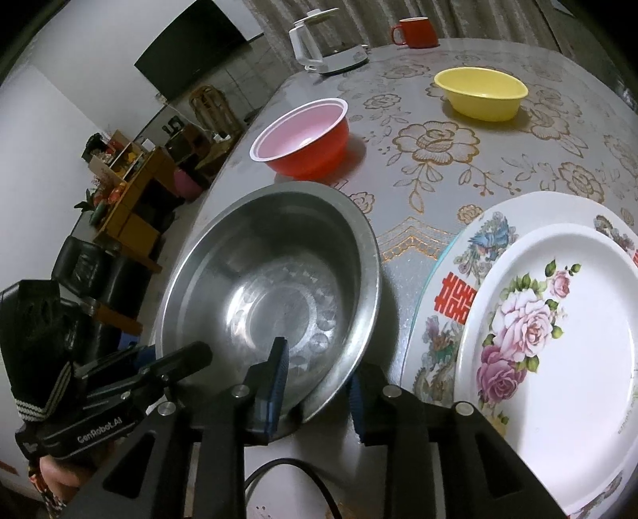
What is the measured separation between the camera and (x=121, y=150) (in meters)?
2.067

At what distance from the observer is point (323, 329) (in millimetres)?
158

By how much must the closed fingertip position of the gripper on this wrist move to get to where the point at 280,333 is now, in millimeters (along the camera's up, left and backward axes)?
(-2, 24, -44)

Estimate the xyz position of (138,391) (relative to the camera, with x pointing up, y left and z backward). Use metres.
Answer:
(-0.062, 0.097, -0.101)

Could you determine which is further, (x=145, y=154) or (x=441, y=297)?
(x=145, y=154)

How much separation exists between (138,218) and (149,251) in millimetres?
391

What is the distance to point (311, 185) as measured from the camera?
5.93 inches

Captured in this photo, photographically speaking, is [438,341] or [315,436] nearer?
[438,341]

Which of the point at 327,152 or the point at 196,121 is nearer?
the point at 327,152

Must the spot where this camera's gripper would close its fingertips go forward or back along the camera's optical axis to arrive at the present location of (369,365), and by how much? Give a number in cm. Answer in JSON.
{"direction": "back", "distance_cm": 3.4}

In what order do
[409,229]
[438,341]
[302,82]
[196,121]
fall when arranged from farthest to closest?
[196,121]
[302,82]
[409,229]
[438,341]

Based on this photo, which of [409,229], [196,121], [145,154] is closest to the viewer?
[409,229]

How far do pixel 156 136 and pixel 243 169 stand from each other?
2836mm

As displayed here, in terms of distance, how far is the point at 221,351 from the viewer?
0.182m

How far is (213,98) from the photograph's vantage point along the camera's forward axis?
5.251 ft

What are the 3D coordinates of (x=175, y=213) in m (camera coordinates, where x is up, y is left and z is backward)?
(0.849, 1.738, -2.689)

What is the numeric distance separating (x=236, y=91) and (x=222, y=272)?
7.300 ft

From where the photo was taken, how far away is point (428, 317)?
9.8 centimetres

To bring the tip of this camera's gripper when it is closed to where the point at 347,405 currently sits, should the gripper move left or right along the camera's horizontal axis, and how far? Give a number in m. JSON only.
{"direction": "right", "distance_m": 0.020}

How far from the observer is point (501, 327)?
0.092m

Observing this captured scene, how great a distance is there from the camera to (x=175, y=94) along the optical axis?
1.553m

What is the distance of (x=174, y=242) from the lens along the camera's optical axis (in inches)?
91.21

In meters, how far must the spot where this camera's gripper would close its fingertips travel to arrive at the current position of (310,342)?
0.030

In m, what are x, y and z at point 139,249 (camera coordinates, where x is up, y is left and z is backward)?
(0.328, 1.828, -2.117)

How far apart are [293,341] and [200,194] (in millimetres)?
2833

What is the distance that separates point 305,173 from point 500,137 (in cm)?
20.9

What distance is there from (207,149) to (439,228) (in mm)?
2560
